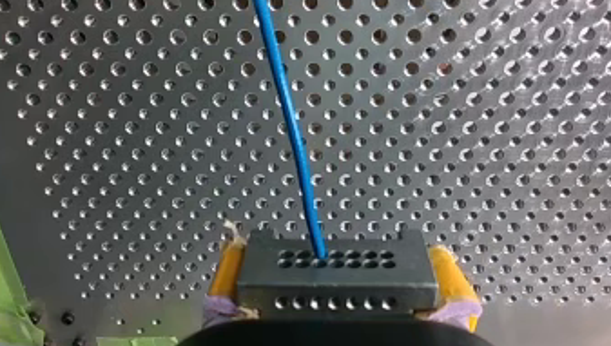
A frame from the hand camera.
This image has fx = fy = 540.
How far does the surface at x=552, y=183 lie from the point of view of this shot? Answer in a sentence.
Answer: Relative to the camera, the surface at x=552, y=183 sits at a depth of 35.7 cm.
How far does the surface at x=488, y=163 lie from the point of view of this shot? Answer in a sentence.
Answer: Relative to the camera, the surface at x=488, y=163 sits at a depth of 35.1 cm.
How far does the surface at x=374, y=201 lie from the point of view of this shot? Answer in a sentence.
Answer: Relative to the camera, the surface at x=374, y=201 sits at a depth of 37.7 cm.
